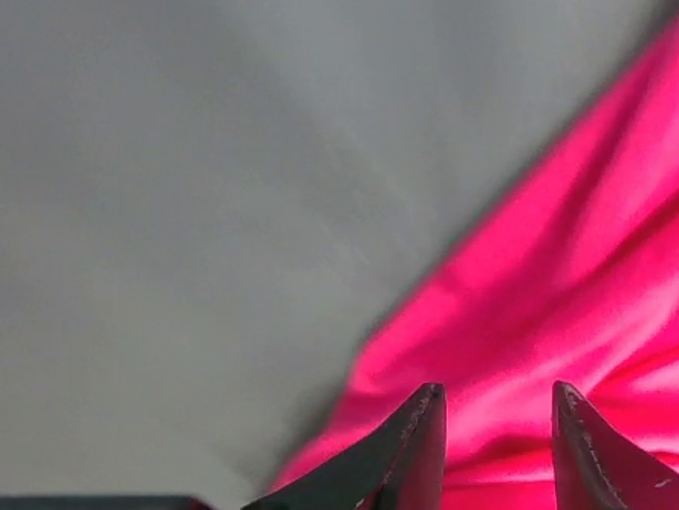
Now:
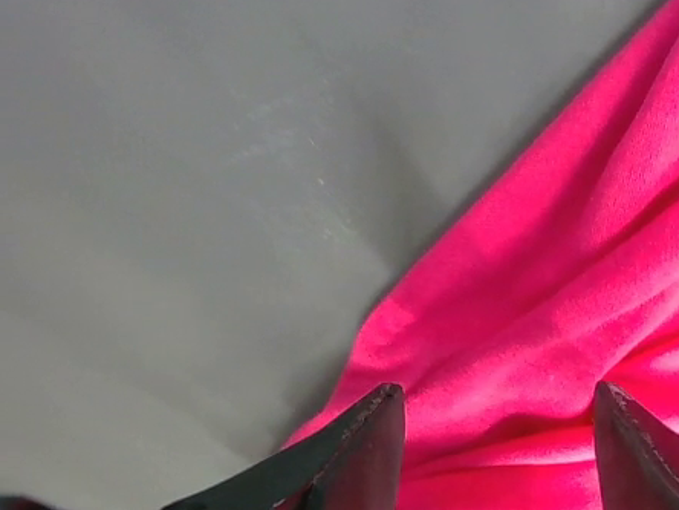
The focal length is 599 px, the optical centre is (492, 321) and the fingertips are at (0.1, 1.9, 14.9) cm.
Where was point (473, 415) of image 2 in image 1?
[466, 436]
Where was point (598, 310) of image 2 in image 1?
[576, 339]
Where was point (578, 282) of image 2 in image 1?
[558, 315]
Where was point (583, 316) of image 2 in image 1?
[563, 345]
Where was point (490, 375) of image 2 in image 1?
[480, 399]
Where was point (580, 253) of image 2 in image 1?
[559, 289]
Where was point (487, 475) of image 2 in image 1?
[479, 492]
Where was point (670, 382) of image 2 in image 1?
[644, 402]
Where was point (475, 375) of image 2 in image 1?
[468, 398]
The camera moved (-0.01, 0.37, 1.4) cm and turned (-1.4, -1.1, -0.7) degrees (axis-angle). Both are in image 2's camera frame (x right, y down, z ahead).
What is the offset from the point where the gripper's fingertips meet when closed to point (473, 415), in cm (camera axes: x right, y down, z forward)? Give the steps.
Same point in image 1: (466, 436)
Lens distortion: small
With the camera's turn undone = (466, 436) rotated by (1.4, 1.1, 0.7) degrees = (476, 421)
Parallax in y = 421 - 415 = 6 px, too small to triangulate
Depth by eye ≈ 16.7 cm
Right of the camera = (x - centre x) · depth / focal length = (473 - 492) · 16.7 / 599 = -0.5 cm
Down from the camera = (y - centre y) · depth / focal length = (415 - 321) · 16.7 / 599 = 2.6 cm
Offset = (right, down, depth) - fingertips = (-0.5, 2.6, 16.7) - (0.1, 1.9, 14.9) = (-0.6, 0.7, 1.8) cm
Would the fingertips close on that exact spot? no
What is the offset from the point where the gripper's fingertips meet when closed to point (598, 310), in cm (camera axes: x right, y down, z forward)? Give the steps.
Same point in image 1: (576, 339)
Lens distortion: small
With the camera's turn undone = (576, 339) rotated by (1.4, 1.1, 0.7) degrees = (588, 325)
Parallax in y = 325 - 310 = 15 px
Pixels from centre = 325 - 321 = 4 px
Depth = (focal length · move down - pixels from centre · move ahead) / parallax = (599 · 0.37 - 4 · 1.4) / 15 = (221.63 - 5.6) / 15 = 216.03 / 15 = 14.4 cm
Right of the camera = (x - centre x) · depth / focal length = (598 - 492) · 14.4 / 599 = 2.5 cm
Down from the camera = (y - centre y) · depth / focal length = (310 - 321) · 14.4 / 599 = -0.3 cm
Offset = (right, down, depth) - fingertips = (2.5, -0.3, 14.4) - (0.1, 1.9, 14.9) = (2.4, -2.2, -0.5) cm
Would the fingertips close on that exact spot? maybe
